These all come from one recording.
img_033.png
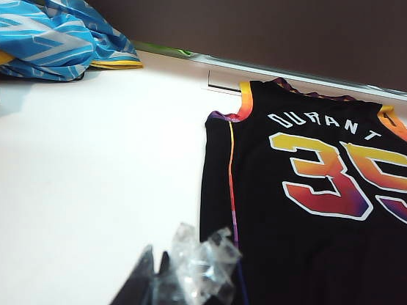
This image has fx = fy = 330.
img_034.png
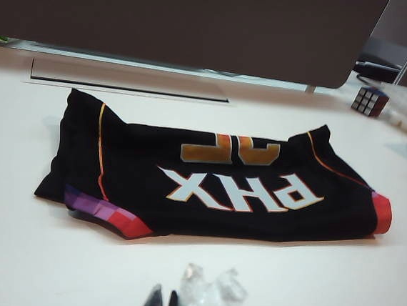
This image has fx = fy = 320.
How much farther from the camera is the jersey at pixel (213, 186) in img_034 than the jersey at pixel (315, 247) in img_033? 0.082 m
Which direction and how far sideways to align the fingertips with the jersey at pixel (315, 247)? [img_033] right: 0.126 m
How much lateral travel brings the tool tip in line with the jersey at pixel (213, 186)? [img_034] right: 0.026 m
